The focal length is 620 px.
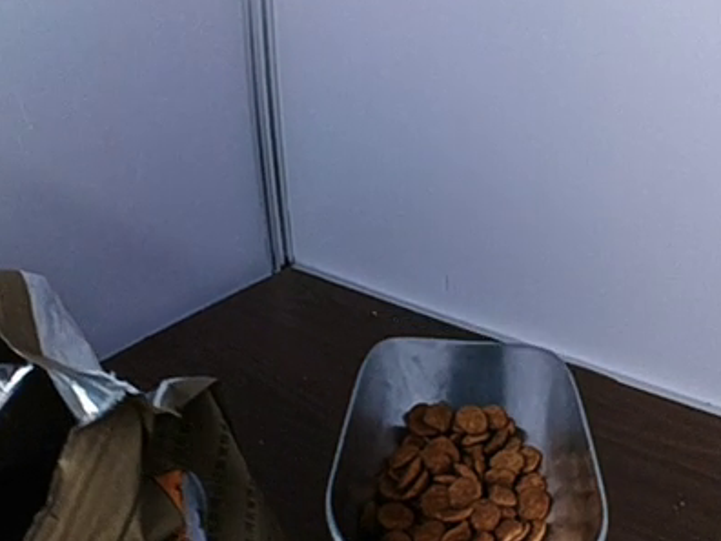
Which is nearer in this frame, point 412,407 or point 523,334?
point 412,407

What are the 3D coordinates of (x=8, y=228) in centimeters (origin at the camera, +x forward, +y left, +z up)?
(65.3, 41.9, 5.1)

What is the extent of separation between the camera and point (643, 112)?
538 millimetres

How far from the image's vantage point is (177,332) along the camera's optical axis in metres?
0.781

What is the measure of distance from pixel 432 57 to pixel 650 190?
29.3 cm

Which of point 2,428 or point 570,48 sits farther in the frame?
point 570,48

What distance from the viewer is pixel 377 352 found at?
0.169m

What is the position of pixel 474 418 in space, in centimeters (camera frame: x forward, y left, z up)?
(15.6, -2.9, -3.8)

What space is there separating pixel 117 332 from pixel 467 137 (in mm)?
518

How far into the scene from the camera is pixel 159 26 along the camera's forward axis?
74.0 centimetres

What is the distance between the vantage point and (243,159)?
0.900 meters

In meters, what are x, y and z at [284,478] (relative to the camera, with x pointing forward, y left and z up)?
(0.531, 0.071, -0.184)

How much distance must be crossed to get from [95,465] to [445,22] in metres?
0.613

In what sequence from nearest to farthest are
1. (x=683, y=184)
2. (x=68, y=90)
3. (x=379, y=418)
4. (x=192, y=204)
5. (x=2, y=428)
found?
(x=379, y=418)
(x=2, y=428)
(x=683, y=184)
(x=68, y=90)
(x=192, y=204)

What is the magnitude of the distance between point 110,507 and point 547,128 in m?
0.563

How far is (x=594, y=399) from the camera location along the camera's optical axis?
59.3cm

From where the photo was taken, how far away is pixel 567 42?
57.0 cm

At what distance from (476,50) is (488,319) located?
32.4 centimetres

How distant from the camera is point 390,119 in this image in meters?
0.759

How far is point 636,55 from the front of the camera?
1.721ft

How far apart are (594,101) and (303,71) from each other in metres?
0.426

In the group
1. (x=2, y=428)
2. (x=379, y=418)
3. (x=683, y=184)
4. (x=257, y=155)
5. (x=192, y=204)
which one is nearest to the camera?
(x=379, y=418)

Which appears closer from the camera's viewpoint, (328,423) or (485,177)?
(328,423)
